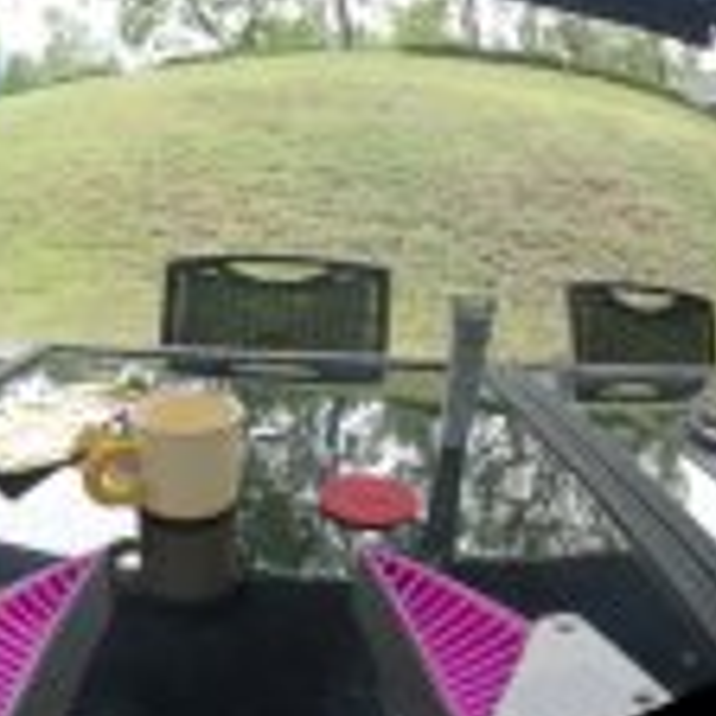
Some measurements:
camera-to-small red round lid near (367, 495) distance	49 centimeters
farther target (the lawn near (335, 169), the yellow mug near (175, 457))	the lawn
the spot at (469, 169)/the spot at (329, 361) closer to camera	the spot at (329, 361)
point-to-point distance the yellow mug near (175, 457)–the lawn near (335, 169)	381 centimeters
